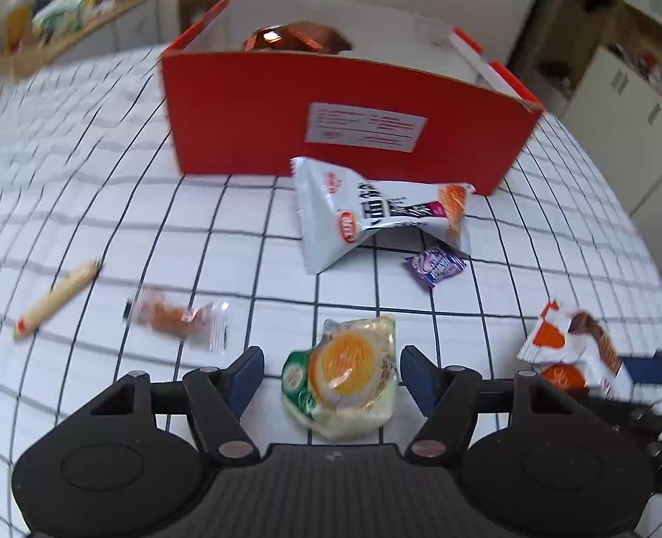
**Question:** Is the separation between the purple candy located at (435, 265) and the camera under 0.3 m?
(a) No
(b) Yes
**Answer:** b

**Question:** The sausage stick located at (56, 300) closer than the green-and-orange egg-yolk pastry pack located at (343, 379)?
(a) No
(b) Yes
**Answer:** a

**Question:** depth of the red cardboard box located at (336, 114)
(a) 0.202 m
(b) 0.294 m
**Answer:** a

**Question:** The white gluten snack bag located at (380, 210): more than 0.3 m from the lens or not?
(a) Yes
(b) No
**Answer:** b

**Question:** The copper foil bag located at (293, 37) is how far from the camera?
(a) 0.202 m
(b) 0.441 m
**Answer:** a

